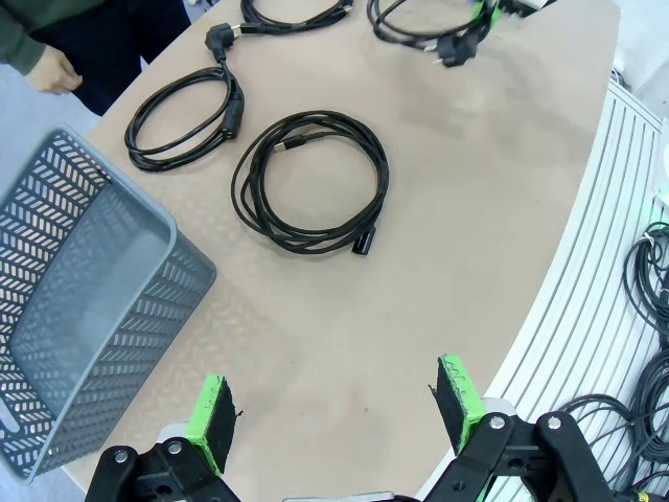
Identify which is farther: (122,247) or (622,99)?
(622,99)

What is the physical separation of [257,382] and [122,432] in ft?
0.581

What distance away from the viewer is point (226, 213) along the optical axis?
401mm

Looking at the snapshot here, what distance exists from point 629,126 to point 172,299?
0.860m

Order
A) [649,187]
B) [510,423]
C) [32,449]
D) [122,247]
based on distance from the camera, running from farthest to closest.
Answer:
[649,187] → [122,247] → [32,449] → [510,423]

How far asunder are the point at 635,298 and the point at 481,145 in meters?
0.411

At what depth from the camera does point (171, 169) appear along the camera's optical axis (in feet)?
1.370

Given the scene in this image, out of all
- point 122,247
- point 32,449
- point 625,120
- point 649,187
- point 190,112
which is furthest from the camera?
point 625,120

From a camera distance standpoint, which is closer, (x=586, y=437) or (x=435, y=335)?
(x=435, y=335)

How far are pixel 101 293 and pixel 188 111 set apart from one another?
0.249 m

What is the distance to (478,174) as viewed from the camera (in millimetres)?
405

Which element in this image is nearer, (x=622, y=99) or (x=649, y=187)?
(x=649, y=187)

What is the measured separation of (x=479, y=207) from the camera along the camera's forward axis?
15.58 inches

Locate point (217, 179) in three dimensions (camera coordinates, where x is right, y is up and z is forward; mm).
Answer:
(-133, 87, 412)

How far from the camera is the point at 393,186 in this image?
1.323 ft

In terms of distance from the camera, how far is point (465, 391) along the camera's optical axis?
10.6 centimetres

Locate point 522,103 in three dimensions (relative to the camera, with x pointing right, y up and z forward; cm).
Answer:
(24.7, 20.1, 42.9)

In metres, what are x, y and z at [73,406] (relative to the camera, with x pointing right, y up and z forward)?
(-0.214, -0.123, 0.241)

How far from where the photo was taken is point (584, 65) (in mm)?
447

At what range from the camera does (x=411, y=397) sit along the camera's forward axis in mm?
352

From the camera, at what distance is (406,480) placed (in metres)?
0.331

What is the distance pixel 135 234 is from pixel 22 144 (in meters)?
1.696

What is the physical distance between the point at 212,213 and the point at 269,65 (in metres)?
0.214
